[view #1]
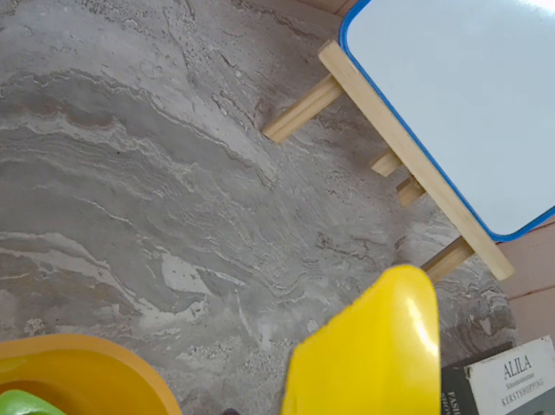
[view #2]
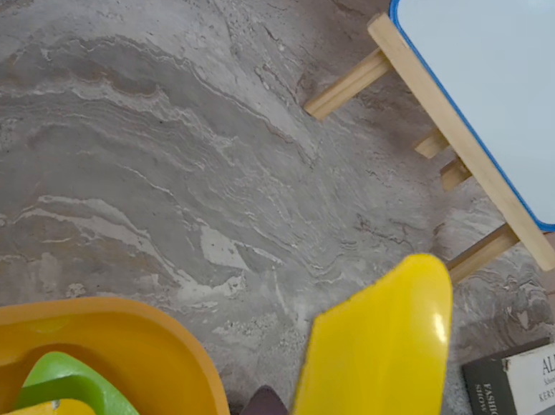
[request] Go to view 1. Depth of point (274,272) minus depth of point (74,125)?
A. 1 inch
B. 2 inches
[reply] B.
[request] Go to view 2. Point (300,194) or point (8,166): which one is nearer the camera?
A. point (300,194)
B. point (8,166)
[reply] B.
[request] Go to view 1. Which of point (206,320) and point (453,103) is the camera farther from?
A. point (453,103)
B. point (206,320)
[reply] A.
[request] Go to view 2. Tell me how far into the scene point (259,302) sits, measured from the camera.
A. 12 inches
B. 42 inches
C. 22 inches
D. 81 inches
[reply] A.
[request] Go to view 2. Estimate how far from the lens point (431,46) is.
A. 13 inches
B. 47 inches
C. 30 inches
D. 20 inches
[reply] A.
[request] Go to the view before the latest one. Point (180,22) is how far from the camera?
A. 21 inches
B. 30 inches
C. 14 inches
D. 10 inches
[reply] C.
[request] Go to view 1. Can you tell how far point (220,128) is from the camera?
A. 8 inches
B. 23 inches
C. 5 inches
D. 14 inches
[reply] D.
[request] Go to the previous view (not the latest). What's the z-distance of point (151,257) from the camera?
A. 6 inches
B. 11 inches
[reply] B.
